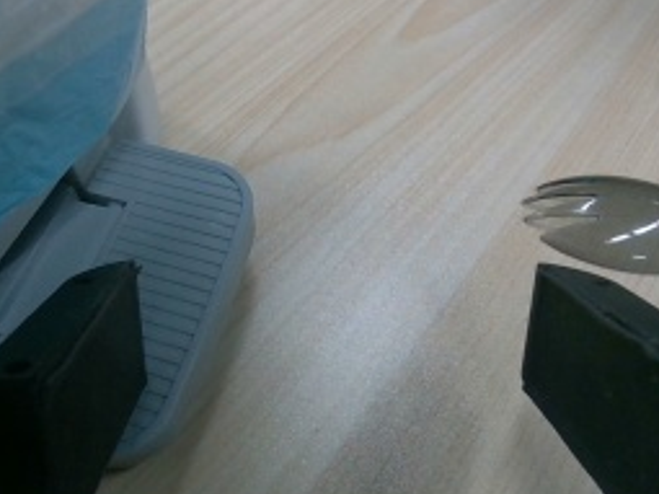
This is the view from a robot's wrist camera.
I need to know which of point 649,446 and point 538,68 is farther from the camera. point 538,68
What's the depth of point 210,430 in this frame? about 12 centimeters
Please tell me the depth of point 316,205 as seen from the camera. about 16 centimeters
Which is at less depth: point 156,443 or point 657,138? point 156,443
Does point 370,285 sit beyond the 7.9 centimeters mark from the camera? yep
